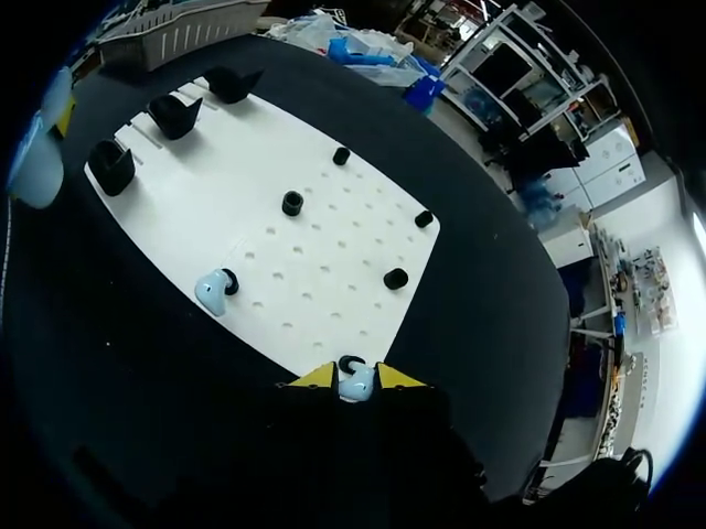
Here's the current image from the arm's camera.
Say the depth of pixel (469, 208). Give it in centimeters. 23
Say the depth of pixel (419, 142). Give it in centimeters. 23
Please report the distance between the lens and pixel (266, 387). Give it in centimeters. 11
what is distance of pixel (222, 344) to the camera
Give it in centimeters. 11
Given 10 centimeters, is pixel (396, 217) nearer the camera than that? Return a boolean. False
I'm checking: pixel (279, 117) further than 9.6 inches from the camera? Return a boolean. False
